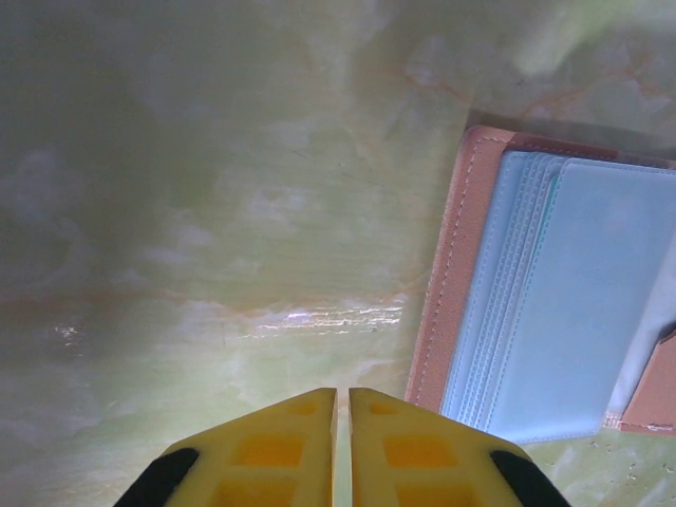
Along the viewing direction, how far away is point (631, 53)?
4.8 in
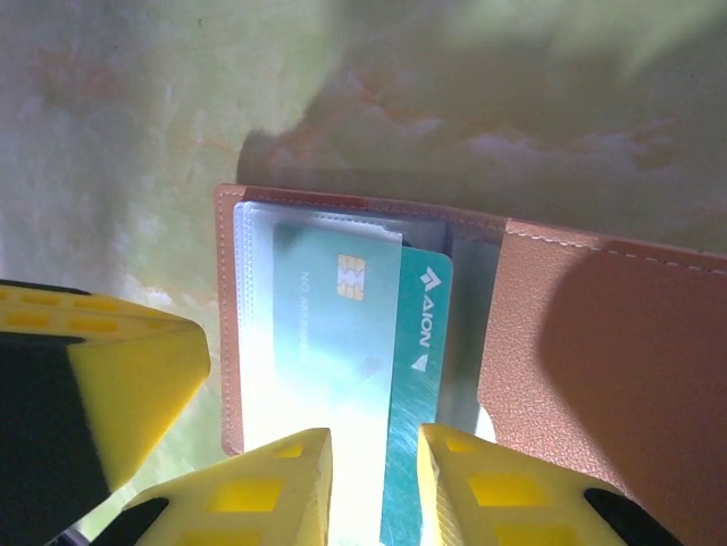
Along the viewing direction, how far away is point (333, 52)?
4.8 in
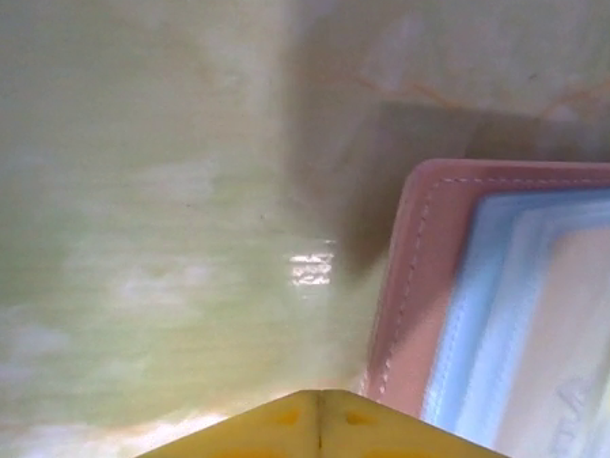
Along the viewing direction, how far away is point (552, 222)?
4.2 in
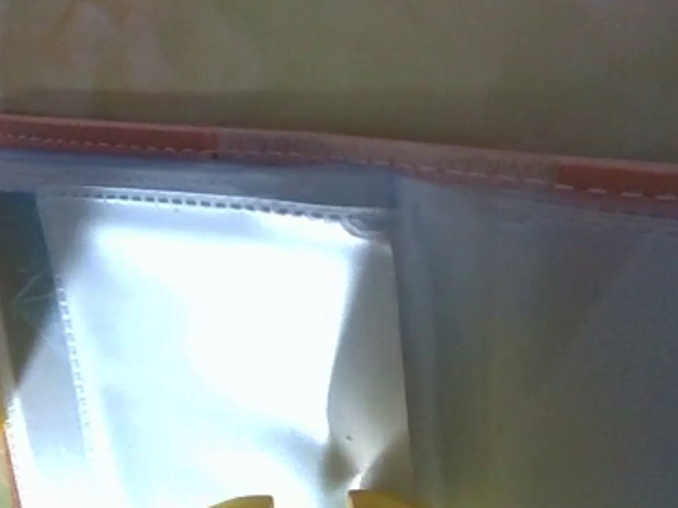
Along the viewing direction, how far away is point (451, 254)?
3.3 in
